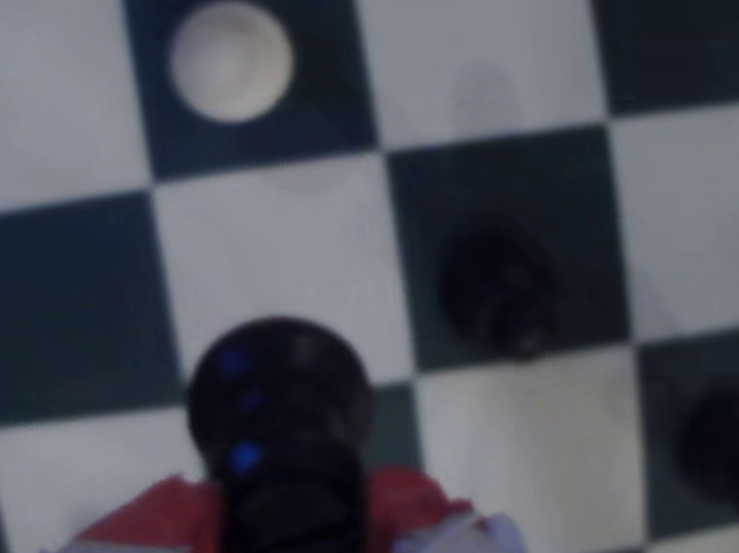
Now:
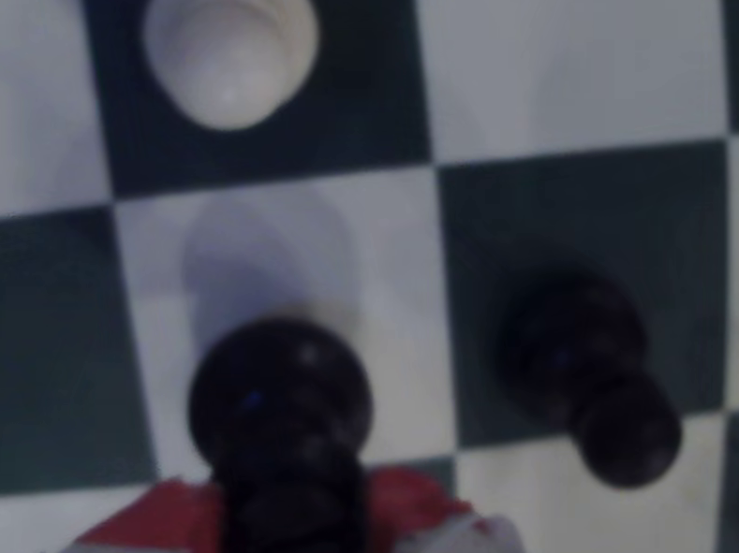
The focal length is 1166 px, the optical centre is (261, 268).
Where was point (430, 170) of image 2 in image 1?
[379, 155]
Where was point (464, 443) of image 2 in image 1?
[420, 369]
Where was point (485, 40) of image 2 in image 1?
[414, 59]
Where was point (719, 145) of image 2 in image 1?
[601, 128]
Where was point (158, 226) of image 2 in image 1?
[185, 203]
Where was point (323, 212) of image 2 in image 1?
[303, 189]
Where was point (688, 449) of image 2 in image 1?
[607, 376]
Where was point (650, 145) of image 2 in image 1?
[546, 130]
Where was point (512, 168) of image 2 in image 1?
[441, 152]
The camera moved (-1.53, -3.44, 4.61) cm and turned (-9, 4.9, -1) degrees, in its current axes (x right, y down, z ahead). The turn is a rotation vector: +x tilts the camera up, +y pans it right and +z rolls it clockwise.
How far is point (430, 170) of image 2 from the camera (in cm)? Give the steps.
Match in image 1: (379, 155)
Lens distortion: small
Corrected for the turn = (379, 155) rotated by (9, -4.9, 1) degrees = (284, -32)
Parallax in y = -32 - 170 = -202 px
Pixels from centre = -32 - 268 = -300 px
Depth = (focal length * move down - pixels from centre * move ahead) / parallax = (1166 * (-3.44) - (-300) * 4.61) / (-202) = (-4011.04 - (-1383)) / (-202) = -2628.04 / (-202) = 13.0 cm
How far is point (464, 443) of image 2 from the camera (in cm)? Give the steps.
Match in image 1: (420, 369)
Lens distortion: small
Corrected for the turn = (420, 369) rotated by (9, -4.9, 1) degrees = (319, 187)
Parallax in y = 187 - 443 = -256 px
Pixels from centre = 187 - 268 = -81 px
Depth = (focal length * move down - pixels from centre * move ahead) / parallax = (1166 * (-3.44) - (-81) * 4.61) / (-256) = (-4011.04 - (-373.41)) / (-256) = -3637.63 / (-256) = 14.2 cm
